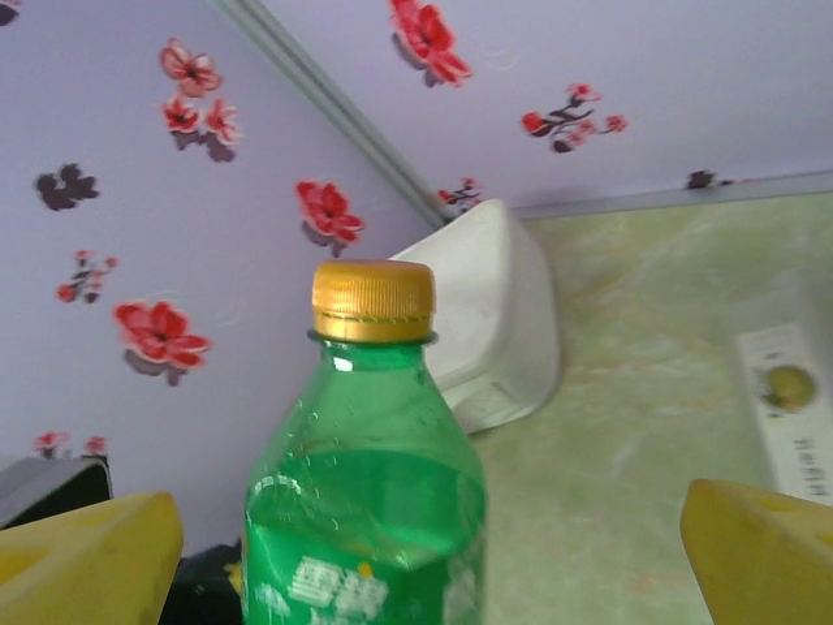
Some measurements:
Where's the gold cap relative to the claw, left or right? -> left
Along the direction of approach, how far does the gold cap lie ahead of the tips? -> ~4.0 centimetres
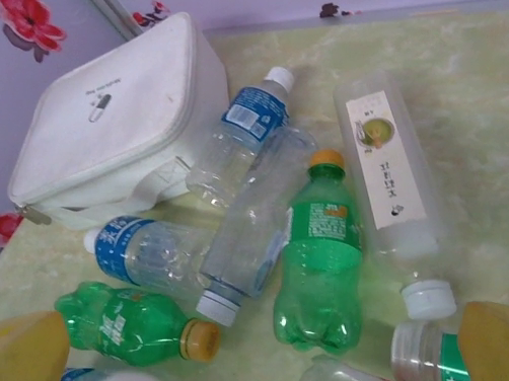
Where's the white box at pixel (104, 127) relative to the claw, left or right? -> left
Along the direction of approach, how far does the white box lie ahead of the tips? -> ~34.6 centimetres
